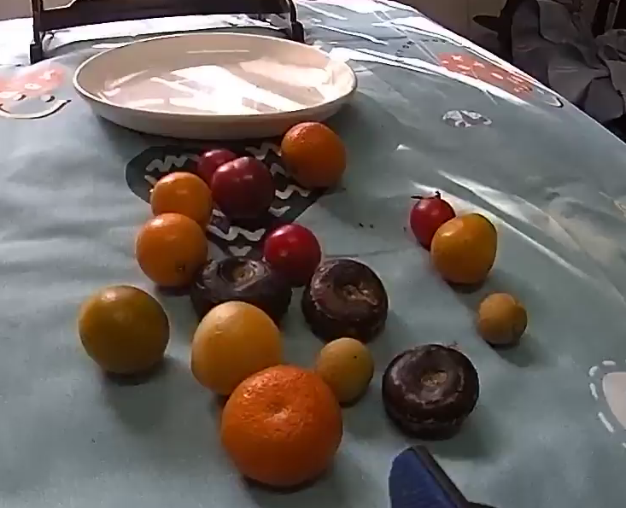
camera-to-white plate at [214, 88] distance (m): 0.483
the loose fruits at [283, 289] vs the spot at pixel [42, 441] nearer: spot at pixel [42, 441]
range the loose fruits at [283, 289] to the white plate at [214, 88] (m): 0.304
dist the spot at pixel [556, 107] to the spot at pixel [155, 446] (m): 0.609
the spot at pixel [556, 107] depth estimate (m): 0.594
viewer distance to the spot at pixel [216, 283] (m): 0.242
